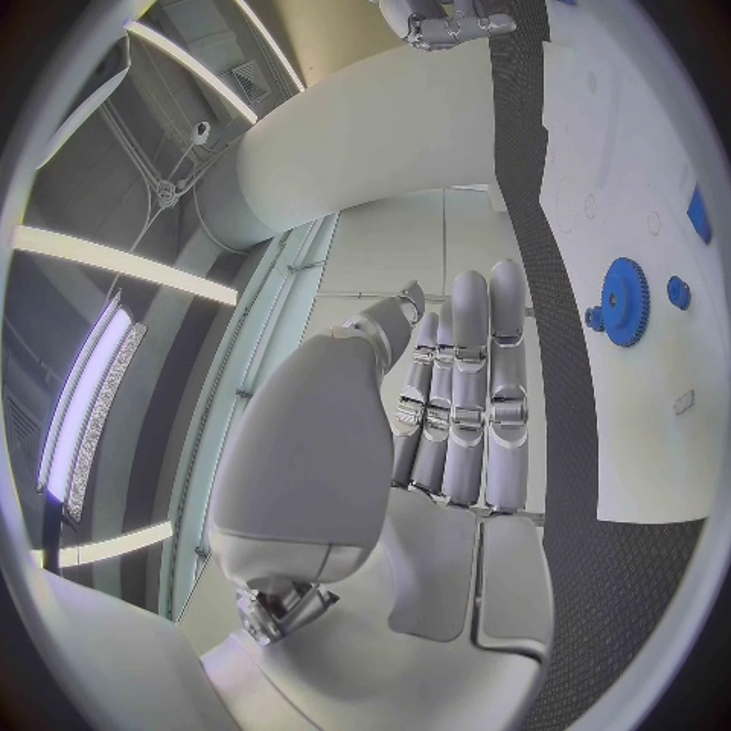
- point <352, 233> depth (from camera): 157.7 cm
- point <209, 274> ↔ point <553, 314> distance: 225.5 cm
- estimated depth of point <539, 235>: 26.8 cm
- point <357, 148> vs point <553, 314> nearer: Point <553, 314>
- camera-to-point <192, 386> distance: 139.9 cm
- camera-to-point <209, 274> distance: 151.0 cm
